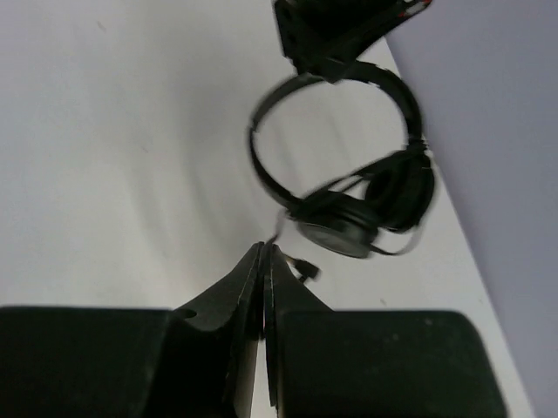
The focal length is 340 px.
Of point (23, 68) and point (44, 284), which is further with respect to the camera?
point (23, 68)

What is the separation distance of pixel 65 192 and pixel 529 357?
69.3cm

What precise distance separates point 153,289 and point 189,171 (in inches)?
5.76

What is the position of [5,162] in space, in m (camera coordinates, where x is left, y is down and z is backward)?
(0.272, -0.052, -0.336)

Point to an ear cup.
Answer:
[340, 228]

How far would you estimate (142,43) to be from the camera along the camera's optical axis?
16.82 inches

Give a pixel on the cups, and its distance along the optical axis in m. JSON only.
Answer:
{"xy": [405, 186], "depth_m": 0.256}

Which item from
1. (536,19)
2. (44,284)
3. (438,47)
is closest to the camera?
(44,284)

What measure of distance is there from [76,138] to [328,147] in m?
0.34

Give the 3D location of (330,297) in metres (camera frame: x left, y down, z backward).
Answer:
(-0.071, 0.115, -0.472)

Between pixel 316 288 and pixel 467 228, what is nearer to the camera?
pixel 316 288

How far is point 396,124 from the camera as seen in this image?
60.6 cm

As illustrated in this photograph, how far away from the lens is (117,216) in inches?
14.63

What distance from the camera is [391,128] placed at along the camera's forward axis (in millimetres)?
599

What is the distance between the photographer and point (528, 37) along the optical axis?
0.44 m

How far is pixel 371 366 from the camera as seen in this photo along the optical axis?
3.2 centimetres

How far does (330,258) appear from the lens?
48.5 centimetres

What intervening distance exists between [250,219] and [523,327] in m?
0.47

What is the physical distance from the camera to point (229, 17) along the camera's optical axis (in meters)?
0.50
